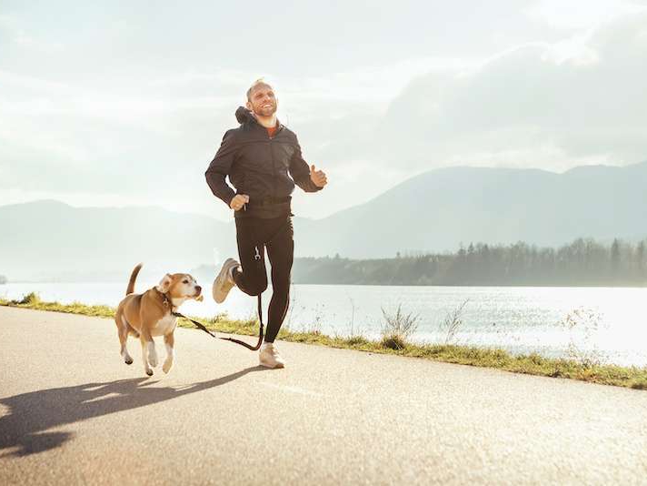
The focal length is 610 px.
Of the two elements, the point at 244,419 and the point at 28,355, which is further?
the point at 28,355

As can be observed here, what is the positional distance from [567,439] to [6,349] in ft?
22.9

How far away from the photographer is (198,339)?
9427 millimetres

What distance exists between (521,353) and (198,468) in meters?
6.61

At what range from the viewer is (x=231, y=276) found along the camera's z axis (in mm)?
7397

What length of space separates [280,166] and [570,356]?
4735 mm

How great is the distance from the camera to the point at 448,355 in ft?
27.1

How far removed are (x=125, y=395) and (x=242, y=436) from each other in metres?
1.79

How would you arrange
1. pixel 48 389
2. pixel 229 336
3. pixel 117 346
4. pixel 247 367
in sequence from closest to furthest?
pixel 48 389
pixel 247 367
pixel 117 346
pixel 229 336

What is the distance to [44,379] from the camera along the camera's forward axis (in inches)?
228

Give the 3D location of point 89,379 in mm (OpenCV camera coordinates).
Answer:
(-2263, 1313, 5907)

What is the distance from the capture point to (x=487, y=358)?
803 cm

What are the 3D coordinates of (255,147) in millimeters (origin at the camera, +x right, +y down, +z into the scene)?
(-741, -1040, 6690)

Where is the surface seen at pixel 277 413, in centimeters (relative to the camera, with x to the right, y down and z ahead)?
(-33, 122, 437)

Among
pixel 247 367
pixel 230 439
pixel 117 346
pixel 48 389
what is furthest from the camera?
pixel 117 346

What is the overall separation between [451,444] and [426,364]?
3.78 metres

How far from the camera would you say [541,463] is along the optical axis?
3215 millimetres

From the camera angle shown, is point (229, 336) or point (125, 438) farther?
point (229, 336)

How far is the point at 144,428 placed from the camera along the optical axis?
3953mm

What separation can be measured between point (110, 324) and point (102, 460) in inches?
369

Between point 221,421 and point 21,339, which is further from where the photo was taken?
point 21,339

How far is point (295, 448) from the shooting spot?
11.3ft

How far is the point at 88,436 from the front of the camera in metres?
3.74
